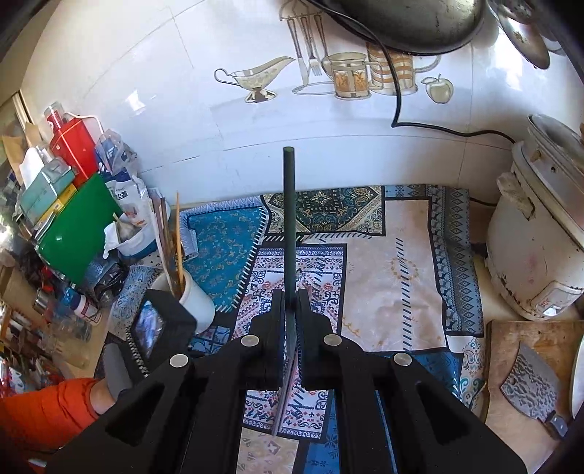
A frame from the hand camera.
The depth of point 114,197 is 41.6 centimeters.
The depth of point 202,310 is 34.0 centimeters.
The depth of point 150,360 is 15.3 centimeters.
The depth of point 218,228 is 52.7 centimeters.
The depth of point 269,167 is 42.1 centimeters.
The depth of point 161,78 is 29.1 centimeters.
